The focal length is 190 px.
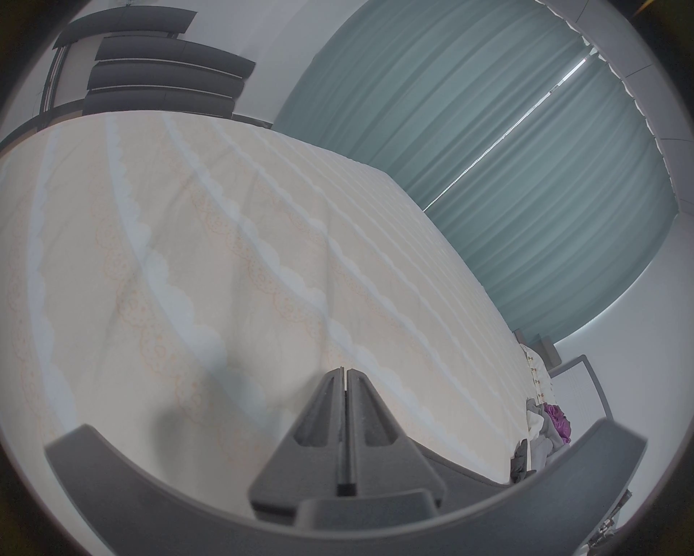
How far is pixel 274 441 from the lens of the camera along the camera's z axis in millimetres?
69

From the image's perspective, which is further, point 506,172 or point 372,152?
point 372,152

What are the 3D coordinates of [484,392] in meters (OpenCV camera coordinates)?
(0.232, 0.192, 0.242)

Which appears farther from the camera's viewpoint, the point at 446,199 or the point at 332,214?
the point at 446,199

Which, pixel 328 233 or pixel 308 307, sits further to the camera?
pixel 328 233

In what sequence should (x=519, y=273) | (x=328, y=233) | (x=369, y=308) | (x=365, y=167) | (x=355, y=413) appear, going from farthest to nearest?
(x=519, y=273) → (x=365, y=167) → (x=328, y=233) → (x=369, y=308) → (x=355, y=413)

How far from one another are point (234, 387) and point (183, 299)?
53mm

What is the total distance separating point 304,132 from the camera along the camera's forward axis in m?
1.47

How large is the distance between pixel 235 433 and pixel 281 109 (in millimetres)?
2326

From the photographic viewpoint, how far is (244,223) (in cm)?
14.0

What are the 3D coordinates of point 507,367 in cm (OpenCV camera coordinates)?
(50.3, 27.8, 43.9)

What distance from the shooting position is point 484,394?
238 millimetres

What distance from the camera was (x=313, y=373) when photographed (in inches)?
4.16

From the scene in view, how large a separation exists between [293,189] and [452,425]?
0.33m

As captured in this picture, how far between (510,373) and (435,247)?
485mm

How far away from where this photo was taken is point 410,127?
1.09m

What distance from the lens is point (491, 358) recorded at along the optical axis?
13.96 inches

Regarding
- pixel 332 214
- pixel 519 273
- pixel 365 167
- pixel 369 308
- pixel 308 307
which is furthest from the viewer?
pixel 519 273

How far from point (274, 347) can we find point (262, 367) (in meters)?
0.01

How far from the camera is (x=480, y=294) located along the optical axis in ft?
2.41

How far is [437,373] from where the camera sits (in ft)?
0.61

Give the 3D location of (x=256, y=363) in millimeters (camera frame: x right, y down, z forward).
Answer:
(-48, 45, 89)

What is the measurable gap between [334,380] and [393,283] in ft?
0.57
